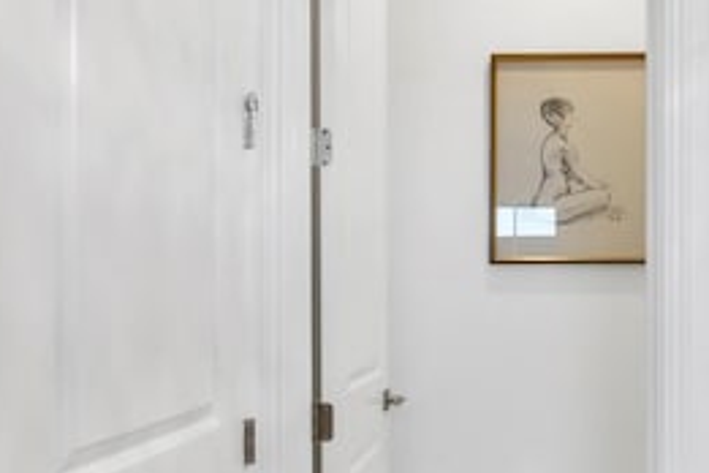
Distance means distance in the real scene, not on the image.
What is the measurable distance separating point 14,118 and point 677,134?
49.0 inches

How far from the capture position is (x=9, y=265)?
87 cm

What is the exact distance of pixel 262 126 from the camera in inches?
67.3

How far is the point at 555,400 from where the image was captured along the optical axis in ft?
9.09

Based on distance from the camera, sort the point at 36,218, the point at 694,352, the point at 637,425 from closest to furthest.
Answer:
the point at 36,218, the point at 694,352, the point at 637,425

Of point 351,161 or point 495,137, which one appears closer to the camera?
point 351,161

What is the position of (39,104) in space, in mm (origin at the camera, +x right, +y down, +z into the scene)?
(-317, -131, 936)

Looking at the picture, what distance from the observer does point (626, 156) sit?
2.82 meters

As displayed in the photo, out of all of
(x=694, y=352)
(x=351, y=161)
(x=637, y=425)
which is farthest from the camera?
(x=637, y=425)

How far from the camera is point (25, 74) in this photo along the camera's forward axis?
909 millimetres

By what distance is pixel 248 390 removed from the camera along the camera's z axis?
1606 mm

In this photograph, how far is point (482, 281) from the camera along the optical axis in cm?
285

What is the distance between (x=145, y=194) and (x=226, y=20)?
0.47 m

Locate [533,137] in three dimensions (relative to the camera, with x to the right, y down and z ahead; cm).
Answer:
(62, -33, 286)

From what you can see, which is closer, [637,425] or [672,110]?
[672,110]

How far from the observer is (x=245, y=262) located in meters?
1.61

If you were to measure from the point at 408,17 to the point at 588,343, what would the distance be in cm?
126

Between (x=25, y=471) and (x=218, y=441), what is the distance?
0.57 metres

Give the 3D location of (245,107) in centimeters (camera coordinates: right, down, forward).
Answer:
(-19, -23, 162)

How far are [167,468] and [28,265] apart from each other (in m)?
0.44

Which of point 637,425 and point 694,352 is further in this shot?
point 637,425

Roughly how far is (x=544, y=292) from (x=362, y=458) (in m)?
1.02

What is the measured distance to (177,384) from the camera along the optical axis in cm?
127
